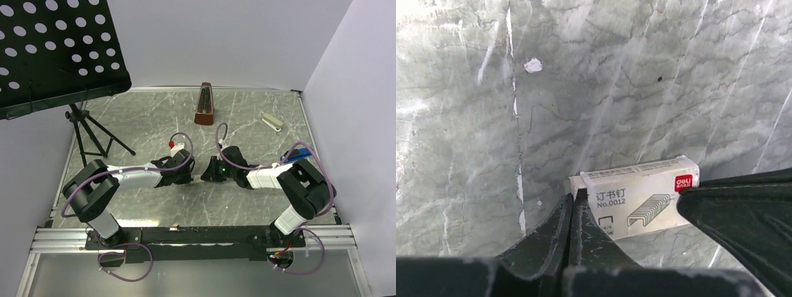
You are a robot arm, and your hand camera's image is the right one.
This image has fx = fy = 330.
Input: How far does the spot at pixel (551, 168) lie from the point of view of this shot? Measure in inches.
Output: 5.9in or so.
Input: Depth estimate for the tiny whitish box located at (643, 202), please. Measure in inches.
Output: Approximately 6.1in.
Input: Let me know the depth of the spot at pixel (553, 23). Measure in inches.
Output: Depth: 5.2in.
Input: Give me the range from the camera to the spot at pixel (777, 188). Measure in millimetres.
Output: Roughly 130mm from the viewpoint.
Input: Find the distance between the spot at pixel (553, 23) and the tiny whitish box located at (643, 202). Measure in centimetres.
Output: Approximately 8.8cm.
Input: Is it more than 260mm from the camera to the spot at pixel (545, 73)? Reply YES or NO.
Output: NO
